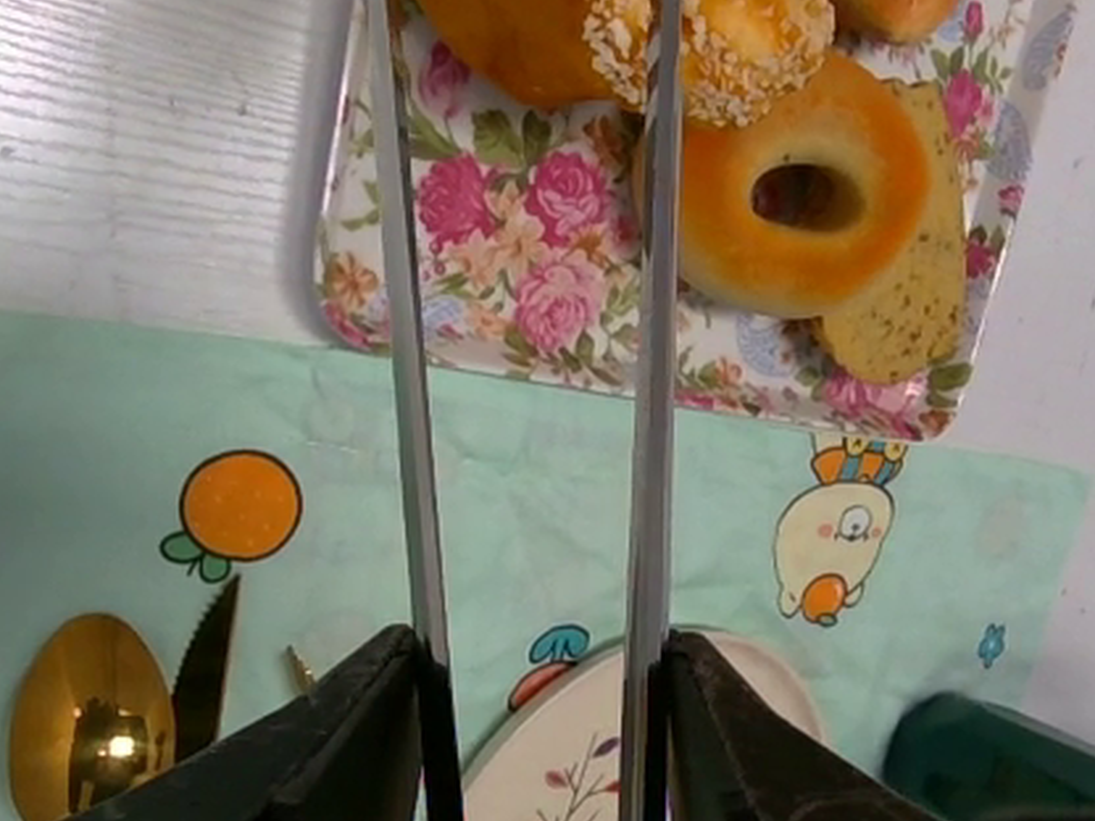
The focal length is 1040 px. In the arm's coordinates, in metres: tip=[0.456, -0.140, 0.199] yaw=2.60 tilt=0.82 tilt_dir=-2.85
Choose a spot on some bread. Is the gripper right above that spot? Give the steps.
Bread: pixel (525, 3)
Where the gripper would land: (189, 437)
Error right in the image ≈ 0.071 m
Error up in the image ≈ 0.108 m
Image right, in the arm's axes = (cos(yaw), sin(yaw)) = (cos(2.60), sin(2.60)) = (-0.857, 0.516)
Image up, in the arm's axes = (-sin(yaw), cos(yaw)) = (-0.516, -0.857)
Move = error right × image right + error up × image up = 0.071 × (-0.857, 0.516) + 0.108 × (-0.516, -0.857) = (-0.117, -0.056) m
Goal = tip + move = (0.456, -0.140) + (-0.117, -0.056) = (0.339, -0.196) m
Distance to move = √((-0.117)² + (-0.056)²) = 0.130 m
Lined up (within 0.02 m)? 0.130 ≥ 0.02, so no
